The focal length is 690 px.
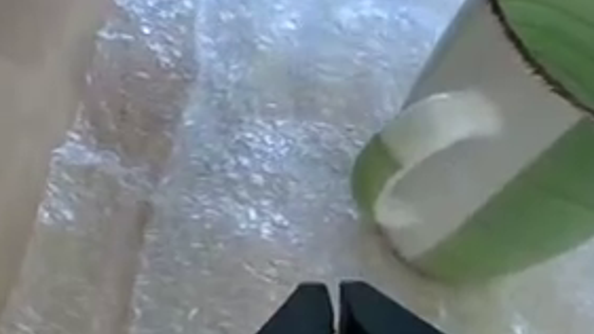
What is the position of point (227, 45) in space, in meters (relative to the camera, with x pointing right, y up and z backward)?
(-0.032, 0.054, -0.307)

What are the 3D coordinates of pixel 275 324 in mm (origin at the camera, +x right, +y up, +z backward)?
(-3, -21, -89)

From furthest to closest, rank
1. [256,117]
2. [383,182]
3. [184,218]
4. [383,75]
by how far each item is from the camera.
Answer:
[383,75] → [256,117] → [184,218] → [383,182]

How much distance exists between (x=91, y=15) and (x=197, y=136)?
0.238ft

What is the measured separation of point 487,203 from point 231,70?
130mm

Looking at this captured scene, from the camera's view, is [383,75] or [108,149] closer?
[108,149]

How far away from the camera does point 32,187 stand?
0.225m

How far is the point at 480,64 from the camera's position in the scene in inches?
7.86

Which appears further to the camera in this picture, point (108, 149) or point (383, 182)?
point (108, 149)

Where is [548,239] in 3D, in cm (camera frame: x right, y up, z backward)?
(8.1, -2.4, -22.5)

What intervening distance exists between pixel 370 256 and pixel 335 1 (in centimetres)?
15.5

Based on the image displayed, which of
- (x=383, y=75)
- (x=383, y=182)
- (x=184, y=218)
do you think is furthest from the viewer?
(x=383, y=75)

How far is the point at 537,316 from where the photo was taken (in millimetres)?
276

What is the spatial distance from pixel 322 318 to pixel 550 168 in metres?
0.128

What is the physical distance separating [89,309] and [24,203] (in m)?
0.043

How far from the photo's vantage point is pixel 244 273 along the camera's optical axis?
9.28 inches

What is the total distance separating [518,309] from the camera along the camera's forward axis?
27.4cm

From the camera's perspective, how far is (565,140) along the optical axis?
0.192m

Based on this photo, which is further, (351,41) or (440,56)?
(351,41)

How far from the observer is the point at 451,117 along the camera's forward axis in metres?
0.198

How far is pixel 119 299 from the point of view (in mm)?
212

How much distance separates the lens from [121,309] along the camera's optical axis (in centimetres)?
21.0

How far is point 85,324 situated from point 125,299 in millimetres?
15
